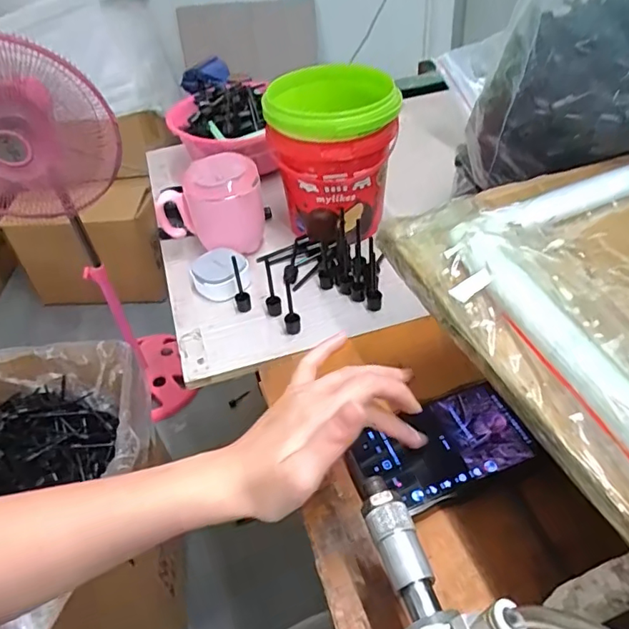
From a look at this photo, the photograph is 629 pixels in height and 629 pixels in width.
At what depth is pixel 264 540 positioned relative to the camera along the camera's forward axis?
1035 millimetres

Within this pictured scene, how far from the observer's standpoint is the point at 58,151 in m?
0.930

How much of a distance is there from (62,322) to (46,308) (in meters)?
0.066

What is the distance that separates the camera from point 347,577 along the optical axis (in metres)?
0.330

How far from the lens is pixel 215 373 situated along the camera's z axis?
0.470 m

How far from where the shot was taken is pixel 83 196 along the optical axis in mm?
1000

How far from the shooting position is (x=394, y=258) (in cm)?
36.0

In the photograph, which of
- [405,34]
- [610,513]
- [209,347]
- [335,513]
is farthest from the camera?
[405,34]

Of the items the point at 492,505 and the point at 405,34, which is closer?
the point at 492,505

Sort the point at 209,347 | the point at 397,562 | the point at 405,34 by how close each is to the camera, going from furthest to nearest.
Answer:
the point at 405,34 → the point at 209,347 → the point at 397,562

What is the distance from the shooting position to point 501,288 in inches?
11.79

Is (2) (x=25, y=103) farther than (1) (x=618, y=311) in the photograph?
Yes

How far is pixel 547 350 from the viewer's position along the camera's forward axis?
0.868ft

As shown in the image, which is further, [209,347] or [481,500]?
[209,347]

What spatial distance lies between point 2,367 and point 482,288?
85.5 cm

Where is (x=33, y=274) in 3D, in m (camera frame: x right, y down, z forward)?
(-0.848, -0.120, 1.596)

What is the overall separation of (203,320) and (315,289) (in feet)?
0.385

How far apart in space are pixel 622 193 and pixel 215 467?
12.79 inches

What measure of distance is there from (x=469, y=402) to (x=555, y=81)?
9.81 inches

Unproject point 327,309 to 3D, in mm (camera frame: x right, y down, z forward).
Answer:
(12, -5, 526)

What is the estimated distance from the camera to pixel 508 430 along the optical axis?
38.4cm

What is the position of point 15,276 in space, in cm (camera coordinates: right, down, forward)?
(-92.4, -11.6, 163.6)

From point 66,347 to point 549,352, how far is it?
80.8cm
